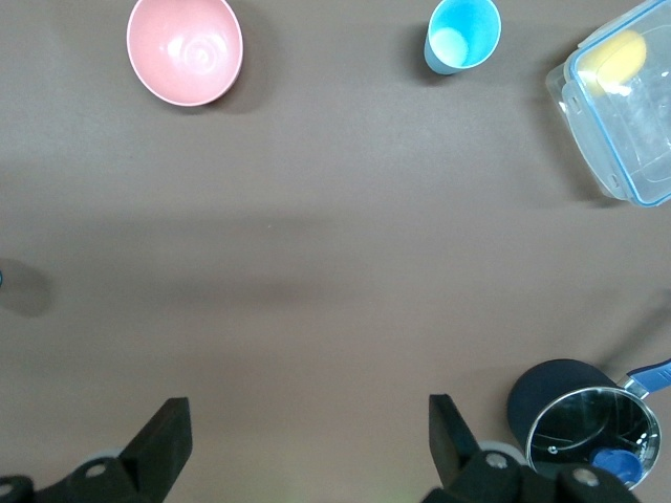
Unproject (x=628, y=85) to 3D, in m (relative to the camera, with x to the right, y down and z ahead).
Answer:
(0.325, -0.188, 0.450)

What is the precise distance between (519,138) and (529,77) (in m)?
0.077

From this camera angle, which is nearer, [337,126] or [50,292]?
[337,126]

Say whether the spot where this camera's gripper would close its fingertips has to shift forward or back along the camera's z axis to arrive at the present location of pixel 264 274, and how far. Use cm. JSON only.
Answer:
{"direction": "forward", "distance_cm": 40.9}

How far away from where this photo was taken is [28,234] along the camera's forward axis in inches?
22.30

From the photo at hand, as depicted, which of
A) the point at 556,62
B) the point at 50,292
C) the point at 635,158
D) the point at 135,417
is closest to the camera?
the point at 635,158

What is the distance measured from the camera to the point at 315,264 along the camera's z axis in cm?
56.8

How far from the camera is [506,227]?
0.553 metres

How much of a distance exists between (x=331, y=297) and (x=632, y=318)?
432mm

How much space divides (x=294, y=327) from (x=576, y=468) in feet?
1.665

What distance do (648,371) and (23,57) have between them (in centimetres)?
89.7

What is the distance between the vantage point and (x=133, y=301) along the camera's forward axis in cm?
58.5

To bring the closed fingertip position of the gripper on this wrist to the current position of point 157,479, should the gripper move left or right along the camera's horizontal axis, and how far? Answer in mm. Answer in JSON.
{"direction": "left", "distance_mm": 44}

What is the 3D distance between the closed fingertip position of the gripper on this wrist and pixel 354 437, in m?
0.516

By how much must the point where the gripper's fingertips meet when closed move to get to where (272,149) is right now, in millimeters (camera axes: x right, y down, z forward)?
(-77, -197, 372)

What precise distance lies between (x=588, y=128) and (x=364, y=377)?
0.437 metres

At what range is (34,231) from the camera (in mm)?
565

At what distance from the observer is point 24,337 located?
1.968 ft

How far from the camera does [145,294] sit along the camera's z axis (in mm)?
583

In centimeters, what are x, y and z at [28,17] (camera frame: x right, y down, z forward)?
(-39.0, -29.8, 50.9)

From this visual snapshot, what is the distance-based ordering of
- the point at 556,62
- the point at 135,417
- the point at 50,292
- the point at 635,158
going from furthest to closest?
the point at 135,417, the point at 50,292, the point at 556,62, the point at 635,158

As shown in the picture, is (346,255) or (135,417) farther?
(135,417)

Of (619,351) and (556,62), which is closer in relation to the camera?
(556,62)

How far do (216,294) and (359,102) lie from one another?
12.98 inches

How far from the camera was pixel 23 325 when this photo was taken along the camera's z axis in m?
0.595

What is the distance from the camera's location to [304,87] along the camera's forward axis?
0.519 metres

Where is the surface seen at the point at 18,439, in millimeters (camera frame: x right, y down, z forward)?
(-506, 295, 637)
